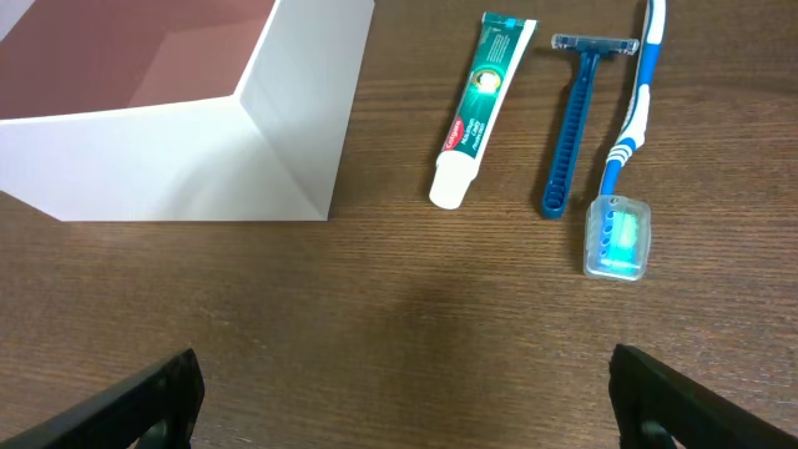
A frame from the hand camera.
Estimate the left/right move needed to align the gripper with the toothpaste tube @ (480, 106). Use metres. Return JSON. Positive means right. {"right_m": 0.044}
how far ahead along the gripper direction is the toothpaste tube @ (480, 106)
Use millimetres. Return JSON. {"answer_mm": 150}
